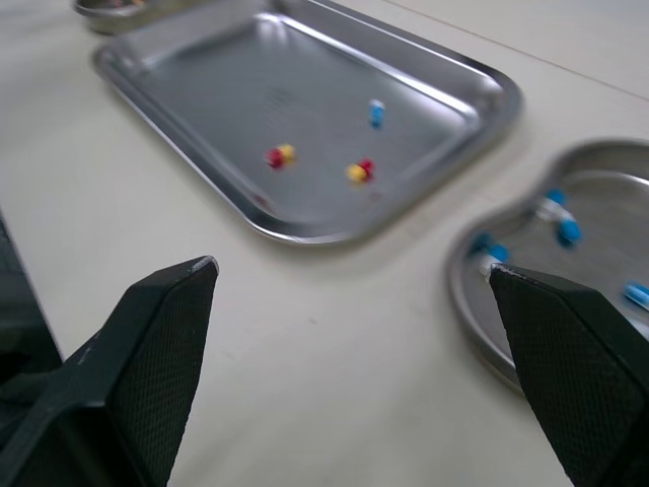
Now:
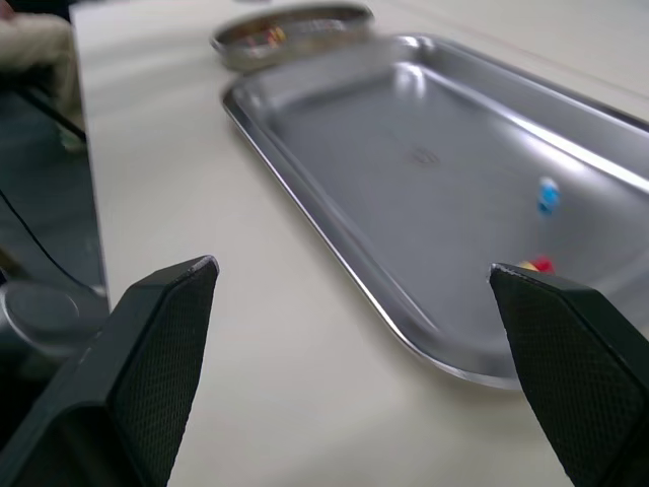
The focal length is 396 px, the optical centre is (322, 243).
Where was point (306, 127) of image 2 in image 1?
[179, 81]
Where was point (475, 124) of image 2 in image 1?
[324, 63]
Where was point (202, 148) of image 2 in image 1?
[82, 111]
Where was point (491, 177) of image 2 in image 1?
[335, 105]
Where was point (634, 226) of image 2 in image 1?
[436, 128]
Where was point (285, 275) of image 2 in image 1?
[170, 202]
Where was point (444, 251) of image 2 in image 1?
[296, 165]
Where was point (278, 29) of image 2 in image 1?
out of view
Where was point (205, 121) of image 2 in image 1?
[81, 85]
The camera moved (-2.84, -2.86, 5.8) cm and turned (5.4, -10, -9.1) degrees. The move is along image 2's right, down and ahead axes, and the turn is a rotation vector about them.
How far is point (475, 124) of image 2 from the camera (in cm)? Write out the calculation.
In image 1: (324, 63)
Lens distortion: small
With the camera's turn undone = (324, 63) rotated by (-5.4, 10, 9.1) degrees = (418, 111)
Disparity in x = 418 - 475 = -57 px
Pixels from centre = 418 - 322 = 96 px
Depth = (focal length * move right - pixels from centre * move ahead) / disparity = (396 * (-2.84) - 96 * 5.8) / (-57) = (-1124.64 - 556.8) / (-57) = -1681.44 / (-57) = 29.5 cm
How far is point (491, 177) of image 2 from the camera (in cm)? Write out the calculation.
In image 1: (335, 105)
Lens distortion: small
With the camera's turn undone = (335, 105) rotated by (-5.4, 10, 9.1) degrees = (423, 152)
Disparity in x = 423 - 491 = -68 px
Pixels from centre = 423 - 322 = 101 px
Depth = (focal length * move right - pixels from centre * move ahead) / disparity = (396 * (-2.84) - 101 * 5.8) / (-68) = (-1124.64 - 585.8) / (-68) = -1710.44 / (-68) = 25.2 cm
